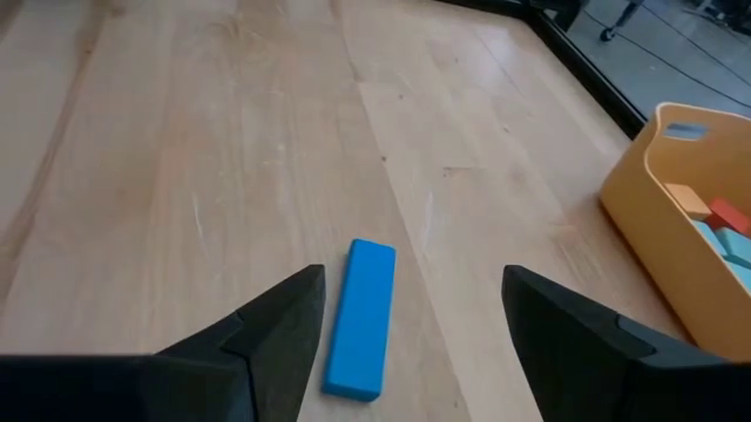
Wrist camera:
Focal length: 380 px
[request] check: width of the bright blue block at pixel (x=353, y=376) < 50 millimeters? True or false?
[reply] True.
